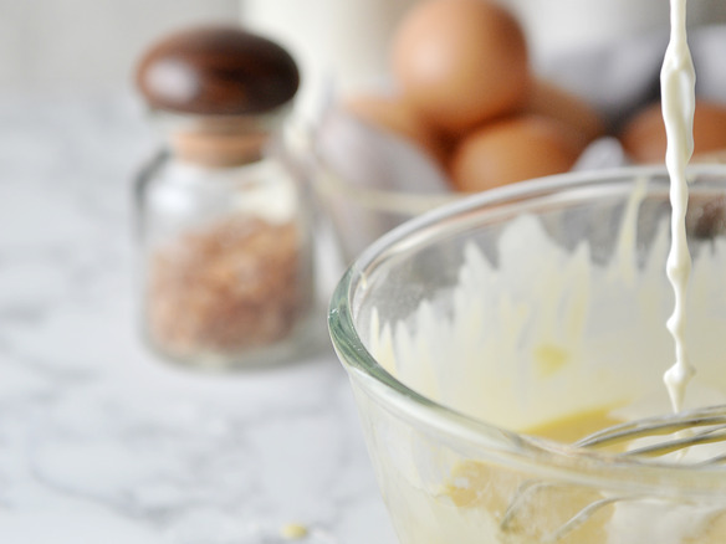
The wooden jar lid sits 20 inches from the camera.
A ruler laid along the glass spice jar would read about 4 inches.
To fit around the glass spice jar, the fingers should spread 2 inches.
The real-world length of the wooden jar lid comes to approximately 2 inches.
The brown egg at pixel column 705, row 132 is at a depth of 23 inches.
